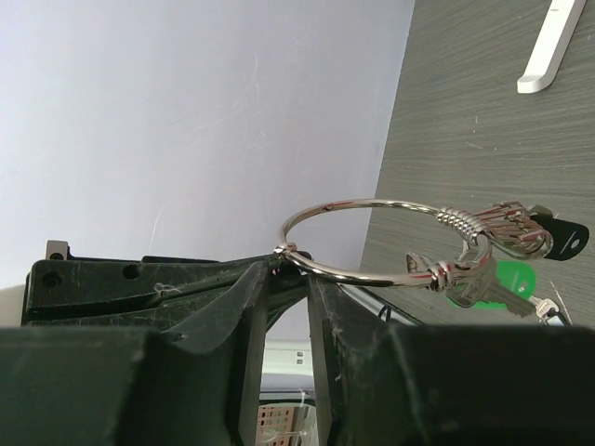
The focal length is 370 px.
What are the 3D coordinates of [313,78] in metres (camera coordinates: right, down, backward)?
(0.045, -0.316, -0.774)

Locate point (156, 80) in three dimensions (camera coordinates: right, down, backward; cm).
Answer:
(-25.6, -27.7, -68.3)

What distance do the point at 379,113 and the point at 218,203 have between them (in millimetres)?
418

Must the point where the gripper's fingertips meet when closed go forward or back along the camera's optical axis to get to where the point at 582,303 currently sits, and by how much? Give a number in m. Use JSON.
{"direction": "forward", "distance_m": 0.234}

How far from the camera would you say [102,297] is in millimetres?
158

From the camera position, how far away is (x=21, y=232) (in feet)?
2.145

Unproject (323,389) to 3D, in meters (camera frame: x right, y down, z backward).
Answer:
(0.007, 0.037, -0.082)

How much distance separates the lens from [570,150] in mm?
418

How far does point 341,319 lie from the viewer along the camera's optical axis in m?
0.086

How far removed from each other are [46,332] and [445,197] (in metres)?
0.627

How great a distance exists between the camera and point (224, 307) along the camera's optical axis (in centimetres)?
9.5

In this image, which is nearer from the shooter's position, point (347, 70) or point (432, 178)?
point (432, 178)

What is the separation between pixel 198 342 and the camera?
7.0cm

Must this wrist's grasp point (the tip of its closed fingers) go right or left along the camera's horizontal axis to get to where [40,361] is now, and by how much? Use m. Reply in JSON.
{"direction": "left", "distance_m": 0.021}

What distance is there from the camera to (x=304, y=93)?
77.3 cm

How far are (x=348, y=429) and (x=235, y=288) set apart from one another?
0.181 ft

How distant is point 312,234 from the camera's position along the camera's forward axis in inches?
32.61

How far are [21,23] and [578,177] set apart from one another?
85.0cm

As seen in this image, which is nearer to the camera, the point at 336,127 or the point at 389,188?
the point at 389,188

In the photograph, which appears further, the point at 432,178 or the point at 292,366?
the point at 432,178

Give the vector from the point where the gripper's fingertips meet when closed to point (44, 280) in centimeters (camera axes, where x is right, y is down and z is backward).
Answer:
(-10.6, 0.5, -0.8)

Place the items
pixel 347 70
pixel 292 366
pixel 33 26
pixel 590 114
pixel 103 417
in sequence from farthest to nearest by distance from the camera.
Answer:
pixel 347 70 → pixel 33 26 → pixel 292 366 → pixel 590 114 → pixel 103 417

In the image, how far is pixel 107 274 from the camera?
0.164m

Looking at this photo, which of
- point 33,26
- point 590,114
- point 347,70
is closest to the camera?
point 590,114

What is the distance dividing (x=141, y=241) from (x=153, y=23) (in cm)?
40.8

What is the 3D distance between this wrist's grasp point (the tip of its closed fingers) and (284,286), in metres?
0.010

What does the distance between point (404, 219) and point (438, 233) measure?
9.7 centimetres
